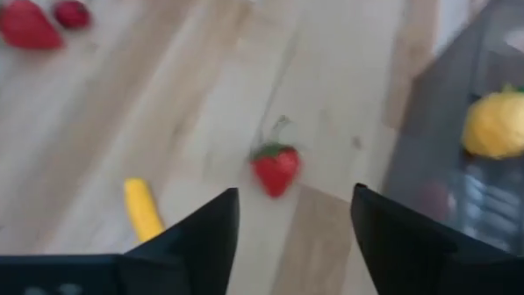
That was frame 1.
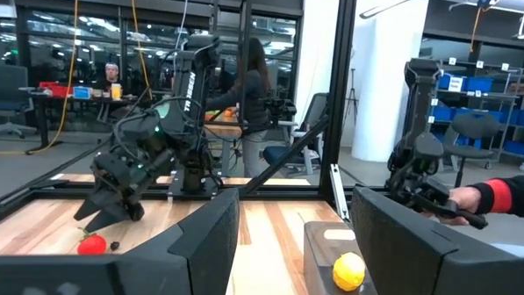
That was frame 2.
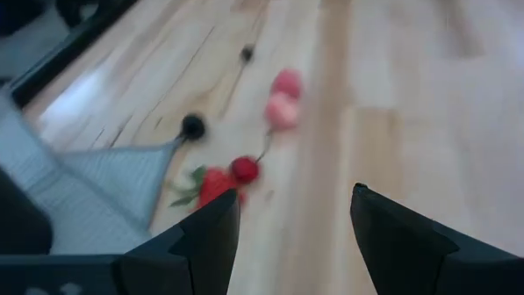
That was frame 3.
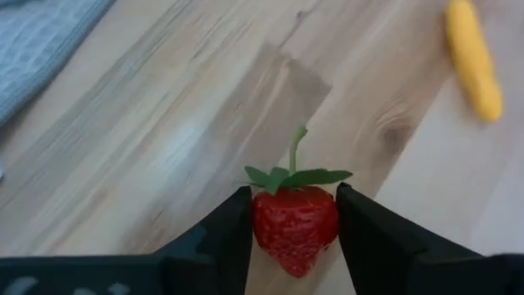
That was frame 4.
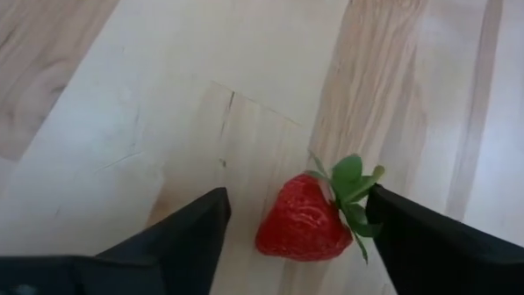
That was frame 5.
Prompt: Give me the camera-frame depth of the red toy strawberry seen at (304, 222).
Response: 3.9 in from the camera.

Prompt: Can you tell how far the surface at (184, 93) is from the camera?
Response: It's roughly 4.4 in from the lens.

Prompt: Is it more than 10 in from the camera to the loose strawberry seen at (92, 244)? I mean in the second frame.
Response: Yep.

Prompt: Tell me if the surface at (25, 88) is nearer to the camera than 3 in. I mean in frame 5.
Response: Nope.

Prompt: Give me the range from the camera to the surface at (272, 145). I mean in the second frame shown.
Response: About 106.2 in from the camera.

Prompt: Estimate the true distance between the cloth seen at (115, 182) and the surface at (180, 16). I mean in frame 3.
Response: ~12.4 in

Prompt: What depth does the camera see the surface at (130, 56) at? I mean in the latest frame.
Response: 4.3 in.

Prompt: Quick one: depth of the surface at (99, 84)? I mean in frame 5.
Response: About 4.1 in from the camera.

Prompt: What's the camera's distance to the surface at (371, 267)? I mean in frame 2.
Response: 3.4 in or so.

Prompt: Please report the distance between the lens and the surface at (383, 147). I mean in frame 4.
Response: 5.3 in, roughly.

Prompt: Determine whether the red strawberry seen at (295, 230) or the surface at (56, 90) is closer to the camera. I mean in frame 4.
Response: The red strawberry seen at (295, 230) is in front.

